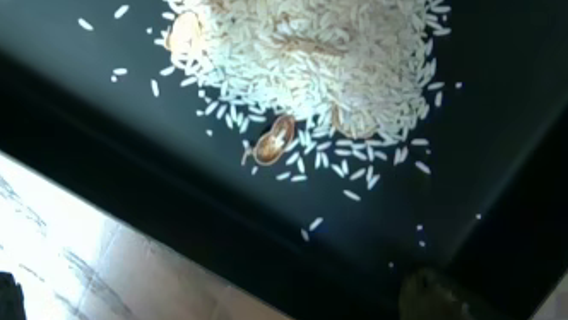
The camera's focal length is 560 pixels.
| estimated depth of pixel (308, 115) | 21 cm |
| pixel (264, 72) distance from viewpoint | 21 cm |
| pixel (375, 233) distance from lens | 23 cm |
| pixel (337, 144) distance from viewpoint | 22 cm |
